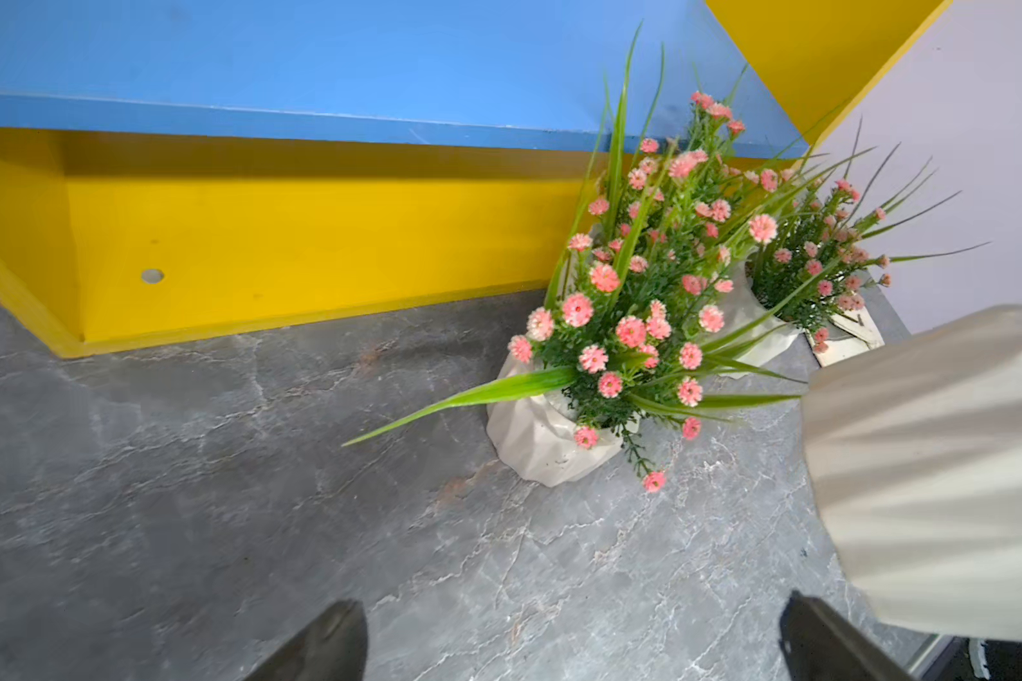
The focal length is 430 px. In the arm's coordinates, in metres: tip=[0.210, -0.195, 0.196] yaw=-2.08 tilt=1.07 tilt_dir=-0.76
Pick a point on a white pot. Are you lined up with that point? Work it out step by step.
White pot: pixel (988, 467)
Going straight down, the gripper lands at: (436, 648)
Offset right in the image ~ 0.095 m
Offset up in the image ~ 0.033 m
Image right, in the arm's axes = (cos(yaw), sin(yaw)) = (cos(-2.08), sin(-2.08)) = (-0.487, -0.873)
Image up, in the arm's axes = (-sin(yaw), cos(yaw)) = (0.873, -0.487)
Move = offset right * image right + offset up * image up = 0.095 * (-0.487, -0.873) + 0.033 * (0.873, -0.487) = (-0.017, -0.099) m
New position = tip + move = (0.210, -0.195) + (-0.017, -0.099) = (0.193, -0.294) m
Distance to move = sqrt((-0.017)**2 + (-0.099)**2) = 0.100 m
Lined up (within 0.02 m)? 0.100 >= 0.02, so no
